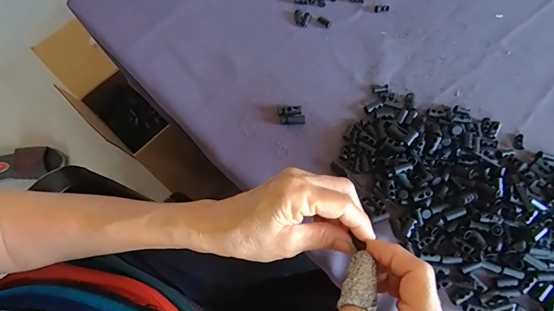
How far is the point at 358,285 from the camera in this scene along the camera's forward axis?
8.97 inches

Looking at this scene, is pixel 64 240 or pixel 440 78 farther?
pixel 440 78

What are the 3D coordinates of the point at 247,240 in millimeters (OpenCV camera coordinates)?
(-21, 60, 239)

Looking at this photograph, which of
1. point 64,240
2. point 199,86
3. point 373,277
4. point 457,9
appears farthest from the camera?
point 457,9

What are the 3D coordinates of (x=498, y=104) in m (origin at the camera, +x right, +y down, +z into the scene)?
(0.237, -0.054, 0.360)

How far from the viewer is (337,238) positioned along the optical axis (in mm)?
260

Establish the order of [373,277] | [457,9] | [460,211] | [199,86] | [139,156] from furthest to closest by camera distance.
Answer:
1. [139,156]
2. [457,9]
3. [199,86]
4. [460,211]
5. [373,277]

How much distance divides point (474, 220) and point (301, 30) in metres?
0.27

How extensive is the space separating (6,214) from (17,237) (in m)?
0.02

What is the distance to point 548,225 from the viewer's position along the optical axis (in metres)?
0.30

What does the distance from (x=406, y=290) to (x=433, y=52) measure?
282 millimetres

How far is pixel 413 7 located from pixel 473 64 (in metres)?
0.10

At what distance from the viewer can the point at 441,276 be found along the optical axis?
0.30 metres

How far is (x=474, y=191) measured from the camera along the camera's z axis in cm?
31.5

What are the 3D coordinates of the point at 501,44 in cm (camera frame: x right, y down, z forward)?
(25.9, -12.8, 38.9)

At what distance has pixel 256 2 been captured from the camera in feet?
1.34

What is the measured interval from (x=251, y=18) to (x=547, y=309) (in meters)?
0.41

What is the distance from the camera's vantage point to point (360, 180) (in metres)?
0.33

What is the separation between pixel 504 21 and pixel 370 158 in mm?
252

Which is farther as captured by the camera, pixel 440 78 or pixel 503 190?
pixel 440 78

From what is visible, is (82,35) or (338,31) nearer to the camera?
(338,31)

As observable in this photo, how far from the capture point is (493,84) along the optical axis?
37.0cm

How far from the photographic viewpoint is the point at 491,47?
0.39m
